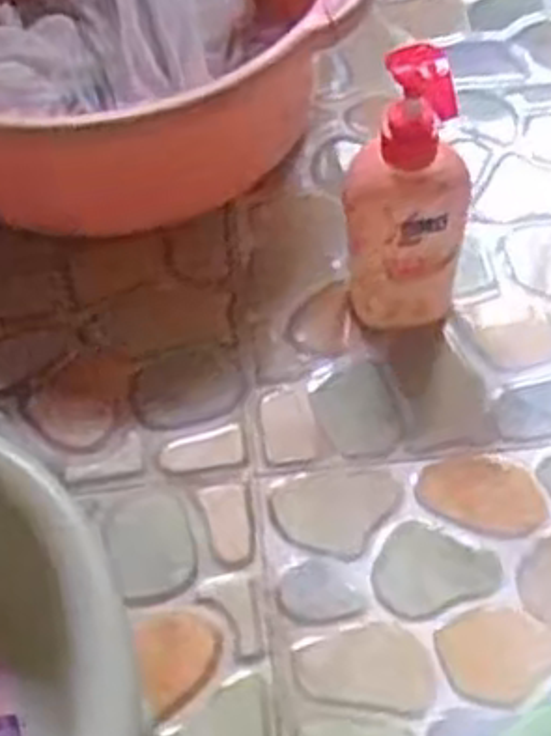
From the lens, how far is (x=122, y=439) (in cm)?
66.9

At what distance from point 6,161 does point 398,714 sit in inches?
14.11

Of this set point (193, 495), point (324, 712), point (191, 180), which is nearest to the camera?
point (324, 712)

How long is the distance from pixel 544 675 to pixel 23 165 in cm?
38.3

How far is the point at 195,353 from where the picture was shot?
70.2cm

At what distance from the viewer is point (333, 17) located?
2.236 feet

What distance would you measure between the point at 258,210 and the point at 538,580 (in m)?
0.291

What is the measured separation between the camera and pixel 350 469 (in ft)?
2.159

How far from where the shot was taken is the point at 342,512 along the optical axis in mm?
642

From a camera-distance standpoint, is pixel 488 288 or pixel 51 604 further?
pixel 488 288

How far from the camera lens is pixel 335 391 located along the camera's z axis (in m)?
0.689

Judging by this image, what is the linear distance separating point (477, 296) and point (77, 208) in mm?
244

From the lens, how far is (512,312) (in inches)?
28.52

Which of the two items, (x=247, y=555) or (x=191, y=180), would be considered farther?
(x=191, y=180)

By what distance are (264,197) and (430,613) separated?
290 millimetres

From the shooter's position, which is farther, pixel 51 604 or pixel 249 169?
pixel 249 169

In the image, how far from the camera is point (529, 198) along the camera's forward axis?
77.3cm

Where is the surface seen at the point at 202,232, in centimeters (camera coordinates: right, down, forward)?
(-4.5, -8.5, 75.3)

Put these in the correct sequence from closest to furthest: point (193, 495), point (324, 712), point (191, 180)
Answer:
point (324, 712), point (193, 495), point (191, 180)

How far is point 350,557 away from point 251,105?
0.258m

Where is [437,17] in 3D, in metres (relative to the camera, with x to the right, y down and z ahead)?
(0.123, -0.266, 0.900)

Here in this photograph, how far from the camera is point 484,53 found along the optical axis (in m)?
0.847

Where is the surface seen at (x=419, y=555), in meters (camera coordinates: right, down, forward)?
(0.074, 0.096, 0.625)
